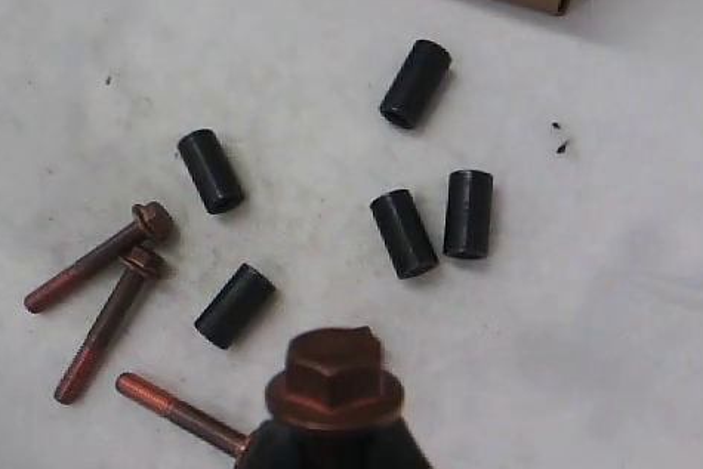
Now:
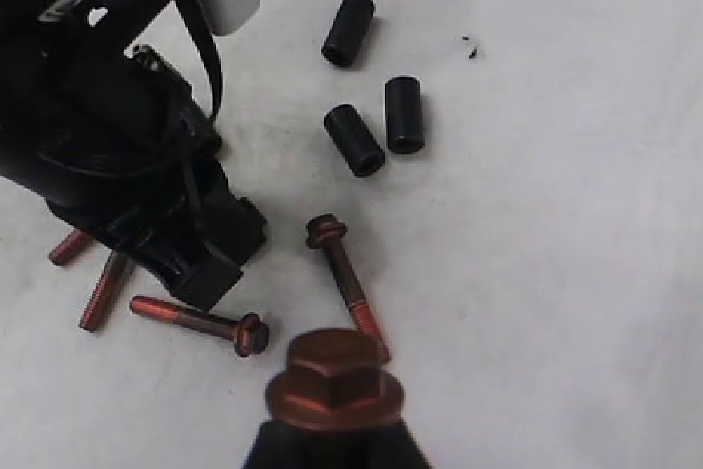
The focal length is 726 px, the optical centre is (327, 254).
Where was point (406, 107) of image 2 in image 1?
[473, 211]
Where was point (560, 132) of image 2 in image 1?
[650, 274]
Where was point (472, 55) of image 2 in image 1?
[561, 149]
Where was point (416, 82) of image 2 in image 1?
[489, 177]
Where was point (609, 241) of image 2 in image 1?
[685, 425]
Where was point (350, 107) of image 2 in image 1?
[405, 192]
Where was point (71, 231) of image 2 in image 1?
[57, 274]
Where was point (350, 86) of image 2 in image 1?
[406, 155]
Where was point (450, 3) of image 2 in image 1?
[544, 72]
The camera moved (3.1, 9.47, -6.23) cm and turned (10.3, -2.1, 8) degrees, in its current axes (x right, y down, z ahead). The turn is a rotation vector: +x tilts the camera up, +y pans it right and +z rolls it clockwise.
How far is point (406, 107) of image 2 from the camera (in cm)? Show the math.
Match in image 1: (473, 211)
Lens distortion: small
With the camera's turn undone = (473, 211) rotated by (-10.3, 2.1, -8) degrees = (503, 320)
Disparity in y = 320 - 107 = 213 px
Pixels from centre = 320 - 254 = 66 px
Depth = (focal length * move down - pixels from centre * move ahead) / disparity = (726 * 9.47 - 66 * (-6.23)) / 213 = (6875.22 - (-411.18)) / 213 = 7286.4 / 213 = 34.2 cm
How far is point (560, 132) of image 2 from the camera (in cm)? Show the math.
Match in image 1: (650, 274)
Lens distortion: small
With the camera's turn undone = (650, 274) rotated by (-10.3, 2.1, -8) degrees = (697, 359)
Disparity in y = 359 - 132 = 227 px
Pixels from centre = 359 - 254 = 105 px
Depth = (focal length * move down - pixels from centre * move ahead) / disparity = (726 * 9.47 - 105 * (-6.23)) / 227 = (6875.22 - (-654.15)) / 227 = 7529.37 / 227 = 33.2 cm
